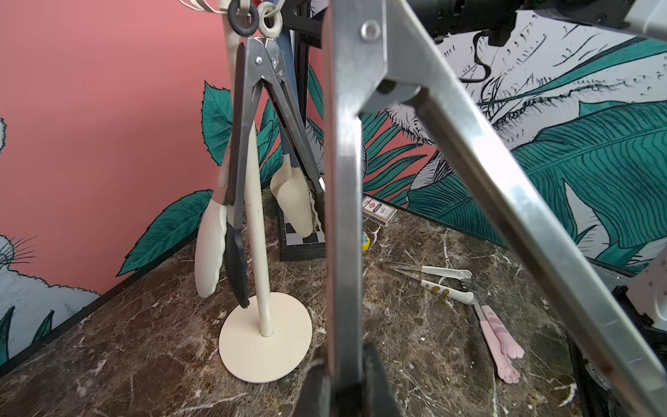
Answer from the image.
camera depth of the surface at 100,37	0.384 m
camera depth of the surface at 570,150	0.575 m
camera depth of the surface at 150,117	0.478 m
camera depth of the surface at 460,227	0.777 m
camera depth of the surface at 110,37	0.394 m
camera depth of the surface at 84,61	0.377 m
